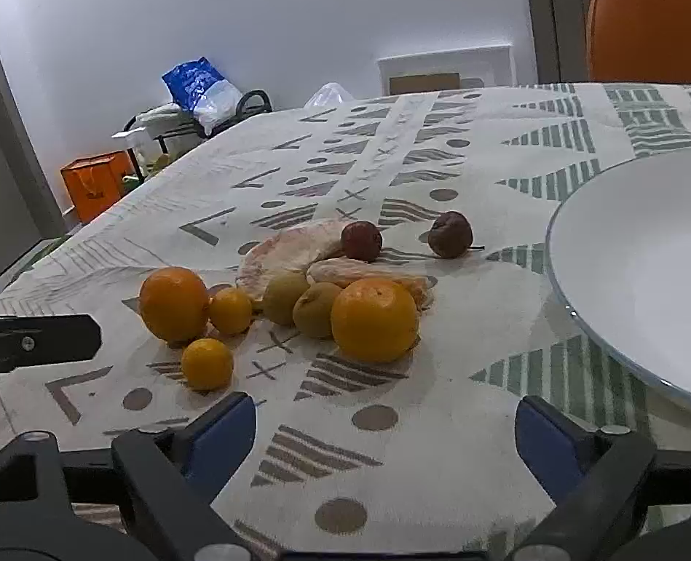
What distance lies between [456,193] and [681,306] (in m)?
0.176

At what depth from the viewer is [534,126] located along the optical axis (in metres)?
0.422

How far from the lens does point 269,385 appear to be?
248 mm

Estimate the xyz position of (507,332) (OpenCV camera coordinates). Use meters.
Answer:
(0.073, 0.024, 0.238)

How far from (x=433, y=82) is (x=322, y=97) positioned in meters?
0.375

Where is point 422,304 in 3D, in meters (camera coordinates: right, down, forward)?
(0.039, 0.012, 0.271)

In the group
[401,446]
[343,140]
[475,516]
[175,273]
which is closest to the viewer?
[475,516]

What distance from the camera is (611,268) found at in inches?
9.11

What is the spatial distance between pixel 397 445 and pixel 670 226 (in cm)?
18.6

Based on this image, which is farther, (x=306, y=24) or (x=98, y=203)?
(x=98, y=203)

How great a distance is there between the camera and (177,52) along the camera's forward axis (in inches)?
80.31

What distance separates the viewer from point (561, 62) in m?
1.551

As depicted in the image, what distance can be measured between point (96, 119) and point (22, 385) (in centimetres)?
249.6

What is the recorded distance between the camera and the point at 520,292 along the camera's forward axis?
257mm

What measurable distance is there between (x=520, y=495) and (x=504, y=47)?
168.9 centimetres

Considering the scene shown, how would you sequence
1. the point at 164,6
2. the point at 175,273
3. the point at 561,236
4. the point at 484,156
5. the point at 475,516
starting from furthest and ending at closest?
1. the point at 164,6
2. the point at 484,156
3. the point at 175,273
4. the point at 561,236
5. the point at 475,516

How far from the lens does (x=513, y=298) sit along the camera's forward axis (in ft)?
0.839

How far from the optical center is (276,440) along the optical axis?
217mm

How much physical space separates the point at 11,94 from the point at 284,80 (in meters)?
1.529

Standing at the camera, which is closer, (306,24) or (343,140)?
(343,140)

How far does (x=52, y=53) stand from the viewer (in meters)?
2.270

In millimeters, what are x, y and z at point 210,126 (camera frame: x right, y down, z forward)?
(-505, -563, 1911)
